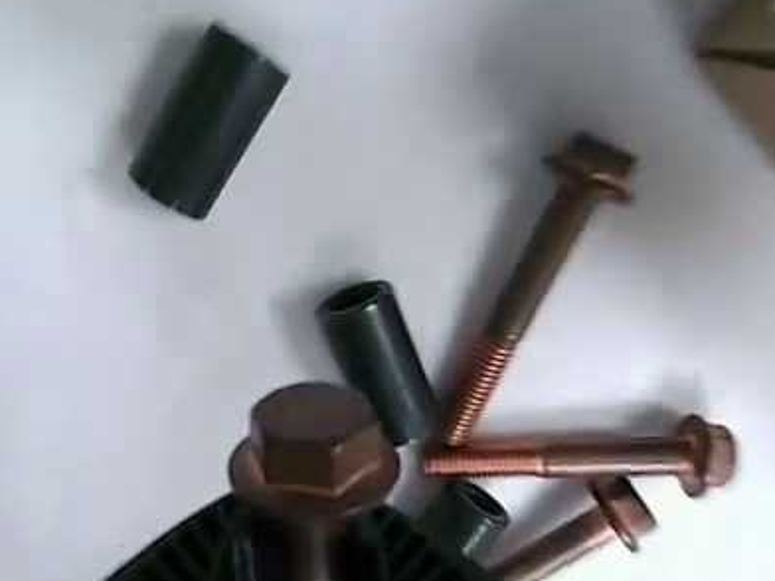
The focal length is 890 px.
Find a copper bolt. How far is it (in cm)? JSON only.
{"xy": [698, 449], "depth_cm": 21.4}
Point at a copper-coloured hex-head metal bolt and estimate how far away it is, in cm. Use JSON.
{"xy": [317, 463], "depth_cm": 11.8}
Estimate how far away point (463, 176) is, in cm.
20.1
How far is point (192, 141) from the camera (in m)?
0.178
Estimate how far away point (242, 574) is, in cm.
11.9
